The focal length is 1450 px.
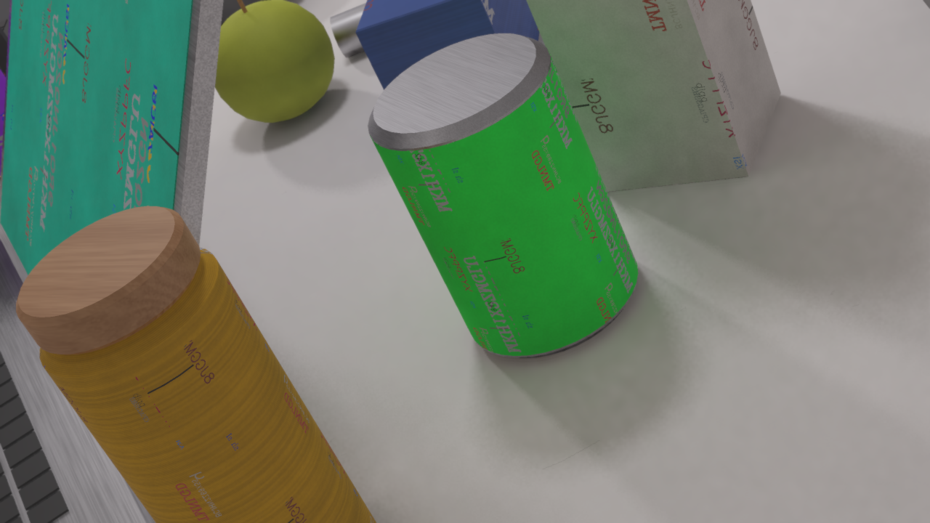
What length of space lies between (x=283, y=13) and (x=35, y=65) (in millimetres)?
144

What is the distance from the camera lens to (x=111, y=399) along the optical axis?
438 millimetres

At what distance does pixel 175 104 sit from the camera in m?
0.526

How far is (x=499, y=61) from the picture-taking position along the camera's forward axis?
54.1 centimetres

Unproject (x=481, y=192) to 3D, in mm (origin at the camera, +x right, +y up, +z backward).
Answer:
(6, 25, -526)

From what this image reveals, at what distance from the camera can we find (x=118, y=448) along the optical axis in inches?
17.83

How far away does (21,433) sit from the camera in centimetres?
66.0

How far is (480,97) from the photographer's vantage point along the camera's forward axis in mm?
523

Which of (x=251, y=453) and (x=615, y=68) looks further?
(x=615, y=68)

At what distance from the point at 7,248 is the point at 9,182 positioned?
39 millimetres

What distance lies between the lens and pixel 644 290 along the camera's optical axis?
58.2 cm

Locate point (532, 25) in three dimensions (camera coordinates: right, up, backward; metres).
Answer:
(0.037, 0.130, -0.801)

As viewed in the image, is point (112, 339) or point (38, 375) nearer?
point (112, 339)

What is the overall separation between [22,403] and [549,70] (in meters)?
0.314

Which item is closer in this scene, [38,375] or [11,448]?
[11,448]

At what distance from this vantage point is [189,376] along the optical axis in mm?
440

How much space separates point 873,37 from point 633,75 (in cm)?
13.7
